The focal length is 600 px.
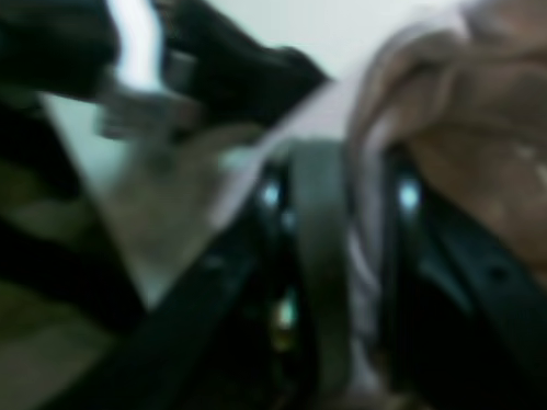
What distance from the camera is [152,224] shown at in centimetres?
33.5

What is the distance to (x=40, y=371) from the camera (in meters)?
1.30

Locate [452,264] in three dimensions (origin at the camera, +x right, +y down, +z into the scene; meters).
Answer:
(0.025, 0.008, 0.080)

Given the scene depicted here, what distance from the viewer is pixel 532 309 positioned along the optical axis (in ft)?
0.23

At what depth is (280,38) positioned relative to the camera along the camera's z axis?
325 millimetres

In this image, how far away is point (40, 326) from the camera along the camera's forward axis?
132.8 centimetres

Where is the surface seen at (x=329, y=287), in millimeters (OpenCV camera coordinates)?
(9, 13, 94)

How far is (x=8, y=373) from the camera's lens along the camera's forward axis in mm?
1336

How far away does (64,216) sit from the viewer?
1.23 m

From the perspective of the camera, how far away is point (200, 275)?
3.37 inches

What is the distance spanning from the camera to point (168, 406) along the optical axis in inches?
2.48

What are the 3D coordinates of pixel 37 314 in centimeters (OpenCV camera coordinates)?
(-48.6, 23.1, 133.8)
